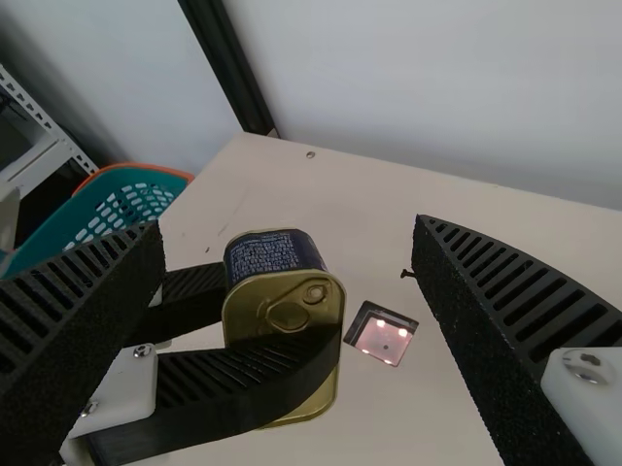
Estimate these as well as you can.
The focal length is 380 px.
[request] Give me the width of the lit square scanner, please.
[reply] 2.4 inches
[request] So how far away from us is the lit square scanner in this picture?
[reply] 15.2 inches
